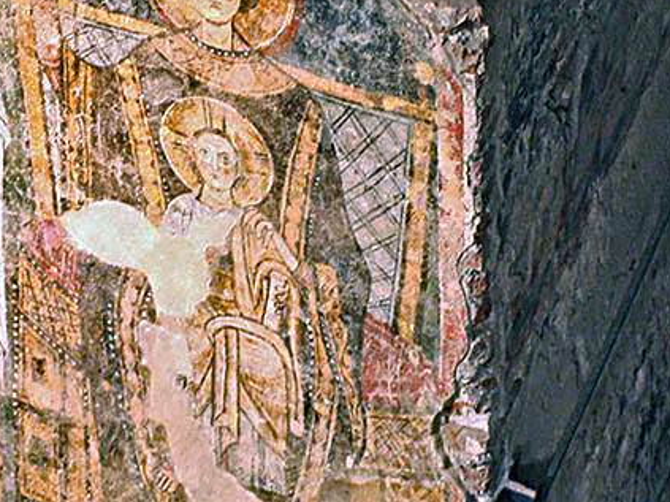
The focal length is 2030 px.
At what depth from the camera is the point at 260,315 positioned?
3.24m

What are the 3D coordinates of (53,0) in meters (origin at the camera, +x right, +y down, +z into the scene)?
(-0.46, -0.41, 3.32)

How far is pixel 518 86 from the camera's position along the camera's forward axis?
3059 millimetres

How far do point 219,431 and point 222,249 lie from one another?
327 millimetres

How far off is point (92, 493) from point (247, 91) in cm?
86

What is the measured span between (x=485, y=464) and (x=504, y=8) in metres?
0.70

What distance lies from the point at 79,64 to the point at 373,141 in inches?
22.6

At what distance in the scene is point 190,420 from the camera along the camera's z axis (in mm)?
3398

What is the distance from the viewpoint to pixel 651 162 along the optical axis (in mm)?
3785

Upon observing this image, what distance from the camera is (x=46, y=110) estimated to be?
3.39 m

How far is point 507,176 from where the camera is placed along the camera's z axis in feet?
10.0

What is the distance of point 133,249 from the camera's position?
11.0 ft

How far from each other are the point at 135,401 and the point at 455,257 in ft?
2.36

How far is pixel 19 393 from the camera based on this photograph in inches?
143

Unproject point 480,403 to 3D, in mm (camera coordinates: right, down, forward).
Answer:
(219, 230, 3097)

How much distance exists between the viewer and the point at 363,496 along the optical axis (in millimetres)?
3260

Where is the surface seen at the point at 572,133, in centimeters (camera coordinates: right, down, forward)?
(38, -19, 332)

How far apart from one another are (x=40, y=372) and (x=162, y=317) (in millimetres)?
330
